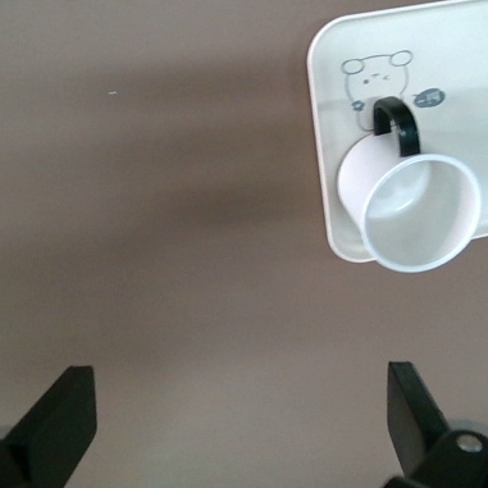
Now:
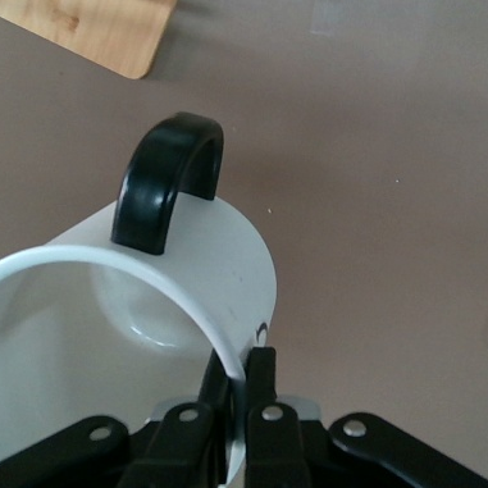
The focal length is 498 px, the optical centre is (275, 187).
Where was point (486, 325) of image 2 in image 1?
[311, 231]
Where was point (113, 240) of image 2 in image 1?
moved
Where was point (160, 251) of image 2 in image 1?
moved
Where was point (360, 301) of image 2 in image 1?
[148, 255]
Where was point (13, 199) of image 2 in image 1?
out of view
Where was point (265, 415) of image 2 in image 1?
on the gripper
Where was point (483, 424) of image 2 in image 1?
[365, 343]
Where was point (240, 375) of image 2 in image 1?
on the gripper
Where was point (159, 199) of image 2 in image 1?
moved
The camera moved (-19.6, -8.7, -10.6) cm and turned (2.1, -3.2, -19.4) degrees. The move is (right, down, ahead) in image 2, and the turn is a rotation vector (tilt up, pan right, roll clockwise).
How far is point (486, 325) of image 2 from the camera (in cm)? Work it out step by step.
Same point in image 1: (311, 231)
Lens distortion: small
Corrected for the turn = (311, 231) rotated by (-2.1, 3.2, 19.4) degrees = (319, 264)
Shift in x = 319 - 486 = -167 px
Pixels from centre = 319 - 275 = 44 px
Depth = (focal length * move right - pixels from centre * move ahead) / shift = (498 * (-19.6) - 44 * (-10.6)) / (-167) = (-9760.8 - (-466.4)) / (-167) = -9294.4 / (-167) = 55.7 cm
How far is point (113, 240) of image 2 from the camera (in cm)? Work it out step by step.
Same point in image 1: it moved, so can't triangulate
Depth ~ 13.8 cm
